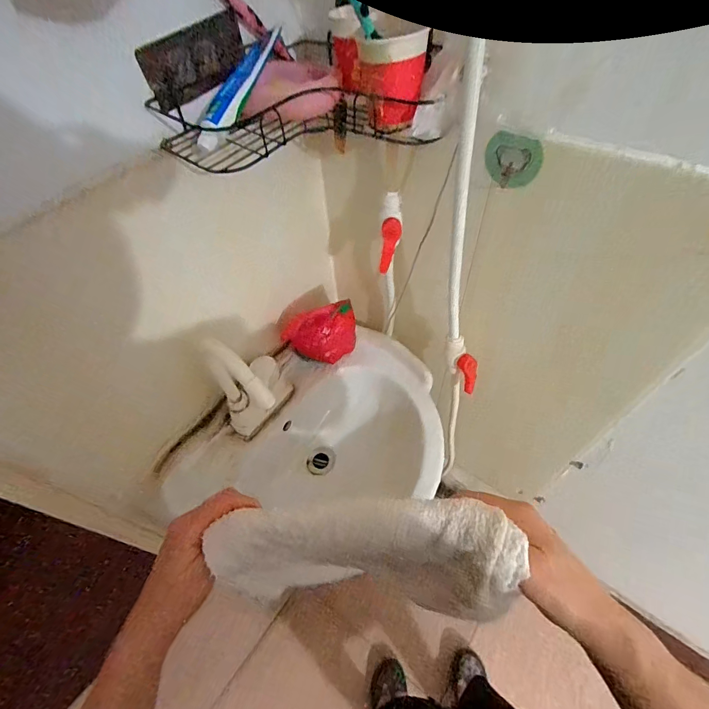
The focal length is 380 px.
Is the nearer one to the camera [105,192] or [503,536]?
[503,536]

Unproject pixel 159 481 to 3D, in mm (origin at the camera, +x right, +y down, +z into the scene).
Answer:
(-335, 219, 662)

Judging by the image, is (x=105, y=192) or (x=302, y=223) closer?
(x=105, y=192)

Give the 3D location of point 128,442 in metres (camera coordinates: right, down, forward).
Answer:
(-0.359, 0.140, 0.611)

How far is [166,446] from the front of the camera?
66.1 cm

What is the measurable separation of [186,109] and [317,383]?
20.49 inches

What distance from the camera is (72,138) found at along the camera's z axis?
0.35 m

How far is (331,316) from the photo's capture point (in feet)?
2.36

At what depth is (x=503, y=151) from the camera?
1.451 ft

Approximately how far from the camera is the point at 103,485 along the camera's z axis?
1.958 feet

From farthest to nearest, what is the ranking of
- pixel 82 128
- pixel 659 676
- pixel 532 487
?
pixel 532 487, pixel 82 128, pixel 659 676

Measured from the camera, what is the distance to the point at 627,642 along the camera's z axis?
9.81 inches

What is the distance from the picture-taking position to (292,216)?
671 millimetres

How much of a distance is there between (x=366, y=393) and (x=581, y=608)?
0.60 m

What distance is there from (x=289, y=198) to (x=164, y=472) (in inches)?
20.29

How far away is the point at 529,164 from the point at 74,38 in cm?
46.2

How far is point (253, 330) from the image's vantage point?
74.4cm

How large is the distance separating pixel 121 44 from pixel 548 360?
2.894ft

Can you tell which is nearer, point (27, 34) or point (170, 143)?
point (27, 34)

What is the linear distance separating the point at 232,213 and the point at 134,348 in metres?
0.24

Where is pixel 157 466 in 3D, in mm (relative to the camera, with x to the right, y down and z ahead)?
(-338, 191, 658)

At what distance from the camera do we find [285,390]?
75.2cm

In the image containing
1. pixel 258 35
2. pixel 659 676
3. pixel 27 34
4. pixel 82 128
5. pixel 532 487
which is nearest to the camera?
pixel 659 676
